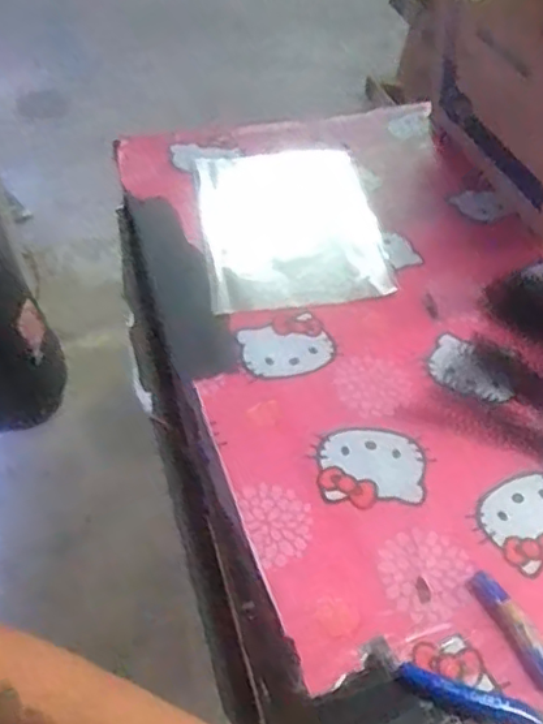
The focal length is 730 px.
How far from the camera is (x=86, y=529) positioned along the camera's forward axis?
1.53 metres

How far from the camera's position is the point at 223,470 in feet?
1.82

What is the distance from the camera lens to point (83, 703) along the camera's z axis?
1.225 feet

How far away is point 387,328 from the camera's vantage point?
0.66m

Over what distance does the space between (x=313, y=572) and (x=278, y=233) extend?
0.42m

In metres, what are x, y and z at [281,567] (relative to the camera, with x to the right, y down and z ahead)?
(0.009, 0.140, 0.498)

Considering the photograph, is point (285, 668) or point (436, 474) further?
point (436, 474)

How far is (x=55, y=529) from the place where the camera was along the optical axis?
5.179ft

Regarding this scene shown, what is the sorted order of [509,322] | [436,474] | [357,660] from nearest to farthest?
[357,660] < [436,474] < [509,322]

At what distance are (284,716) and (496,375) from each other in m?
0.33

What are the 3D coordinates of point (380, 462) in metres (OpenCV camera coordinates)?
(0.086, 0.079, 0.559)

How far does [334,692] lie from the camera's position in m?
0.43

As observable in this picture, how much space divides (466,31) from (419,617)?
64.9 centimetres

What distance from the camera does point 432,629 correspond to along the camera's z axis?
0.46 meters

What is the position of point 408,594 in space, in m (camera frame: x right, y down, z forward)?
(0.092, 0.157, 0.478)

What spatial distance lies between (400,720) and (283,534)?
0.489 ft

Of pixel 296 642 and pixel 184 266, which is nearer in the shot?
pixel 296 642

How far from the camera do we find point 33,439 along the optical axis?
5.741 ft

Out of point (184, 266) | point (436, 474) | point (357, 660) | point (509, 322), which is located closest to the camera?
point (357, 660)

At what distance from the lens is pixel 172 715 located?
0.37m

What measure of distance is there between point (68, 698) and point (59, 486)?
1.31m

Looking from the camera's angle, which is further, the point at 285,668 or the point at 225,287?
the point at 225,287

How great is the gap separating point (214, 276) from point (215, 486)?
24.1 cm
